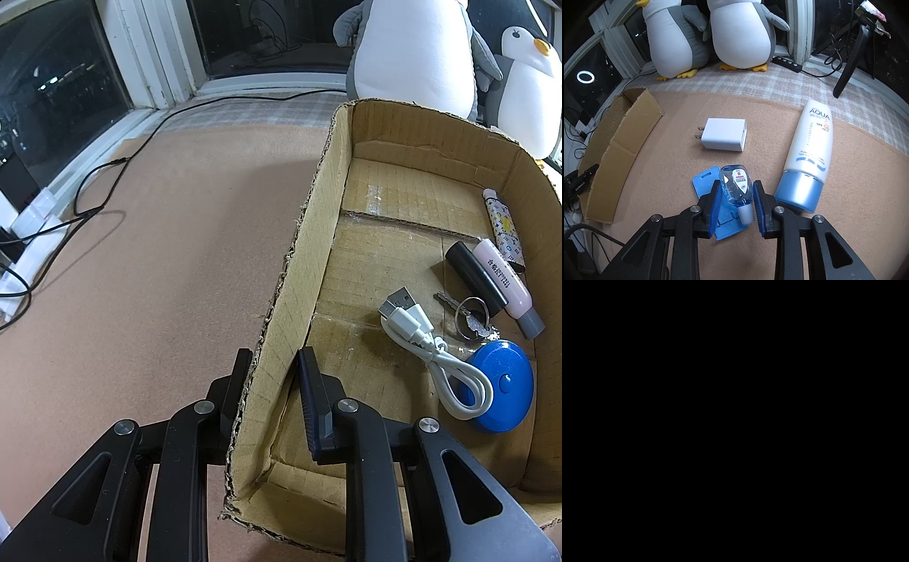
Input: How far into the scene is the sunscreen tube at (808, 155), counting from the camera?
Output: Roughly 4.4 in
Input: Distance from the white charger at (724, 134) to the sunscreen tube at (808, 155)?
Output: Roughly 3.5 in
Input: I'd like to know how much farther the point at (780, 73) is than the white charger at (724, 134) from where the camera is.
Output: Roughly 3.0 in
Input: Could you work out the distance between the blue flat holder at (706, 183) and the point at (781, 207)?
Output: Roughly 3.5 in
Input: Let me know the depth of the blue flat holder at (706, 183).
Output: Roughly 5.6 in
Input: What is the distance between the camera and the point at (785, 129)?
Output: Roughly 6.3 in
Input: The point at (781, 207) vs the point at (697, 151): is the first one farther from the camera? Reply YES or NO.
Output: NO
